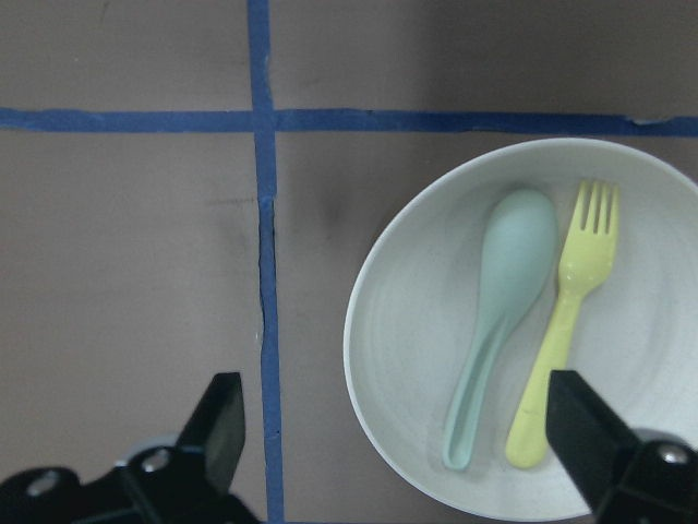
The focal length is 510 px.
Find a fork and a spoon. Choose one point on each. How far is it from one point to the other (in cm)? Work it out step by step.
Fork: pixel (587, 257), depth ≈ 24.4 cm
Spoon: pixel (519, 245), depth ≈ 24.1 cm
Gap in the image plane ≈ 3.4 cm
Depth gap = 24.4 - 24.1 = 0.3 cm
Distance = √(gap in the image plane² + depth gap²) = √(3.4² + 0.3²) = 3.4 cm
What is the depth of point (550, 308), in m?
0.270
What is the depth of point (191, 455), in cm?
10.8
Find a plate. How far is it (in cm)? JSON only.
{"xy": [412, 302], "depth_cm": 26.9}
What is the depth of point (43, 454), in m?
0.292
